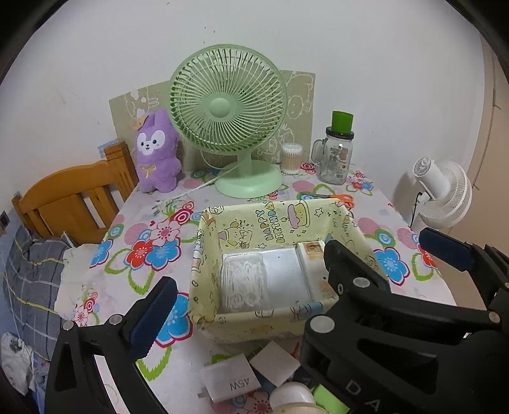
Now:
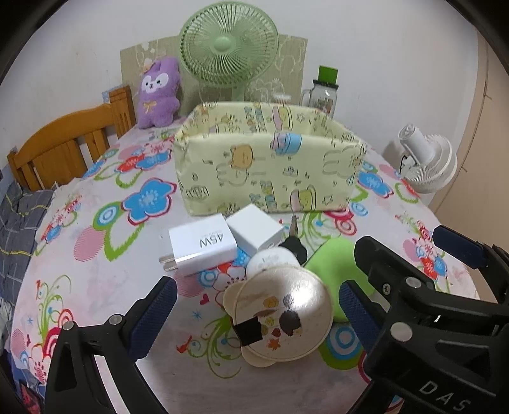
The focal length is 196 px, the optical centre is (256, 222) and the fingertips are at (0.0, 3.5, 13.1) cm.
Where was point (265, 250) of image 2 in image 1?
[284, 387]
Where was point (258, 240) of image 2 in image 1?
[278, 382]
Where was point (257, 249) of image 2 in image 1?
[278, 387]
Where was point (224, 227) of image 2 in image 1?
[249, 371]
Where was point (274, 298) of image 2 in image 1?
out of view
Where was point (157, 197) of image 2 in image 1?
[177, 316]
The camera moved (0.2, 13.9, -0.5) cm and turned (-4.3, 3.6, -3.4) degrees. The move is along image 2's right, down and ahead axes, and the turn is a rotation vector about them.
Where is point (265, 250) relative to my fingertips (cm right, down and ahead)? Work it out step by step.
Match in image 1: (284, 387)
Lens distortion: too large to triangulate
Depth: about 16.6 cm
Right of the camera = (x - centre x) * depth / focal length = (265 - 256) * 16.6 / 196 = 0.8 cm
Down from the camera = (y - centre y) * depth / focal length = (250 - 222) * 16.6 / 196 = 2.4 cm
Offset = (right, down, depth) - fingertips = (0.8, 2.4, 16.6) - (0.0, 3.5, 13.1) = (0.8, -1.1, 3.5) cm
If I closed now, would that point be between the fingertips? no
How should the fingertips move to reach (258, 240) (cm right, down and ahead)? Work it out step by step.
Match in image 1: (278, 382)
Lens distortion: too large to triangulate
Depth: about 17.4 cm
Right of the camera = (x - centre x) * depth / focal length = (258 - 256) * 17.4 / 196 = 0.2 cm
Down from the camera = (y - centre y) * depth / focal length = (240 - 222) * 17.4 / 196 = 1.6 cm
Offset = (right, down, depth) - fingertips = (0.2, 1.6, 17.4) - (0.0, 3.5, 13.1) = (0.2, -1.9, 4.3) cm
If I closed now, would that point be between the fingertips? no
